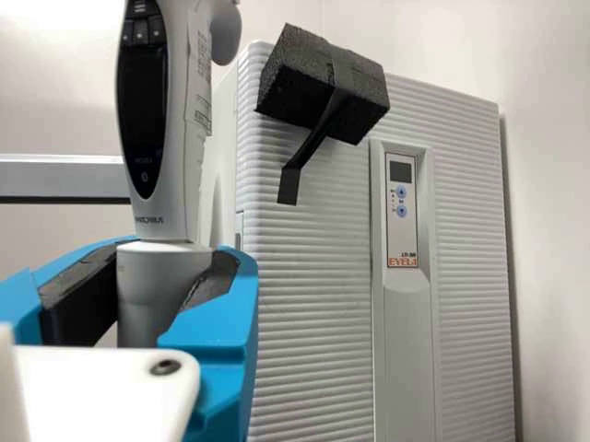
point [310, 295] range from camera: 35.9 cm
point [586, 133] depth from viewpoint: 40.3 cm
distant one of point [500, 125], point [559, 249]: point [500, 125]
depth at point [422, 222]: 40.1 cm
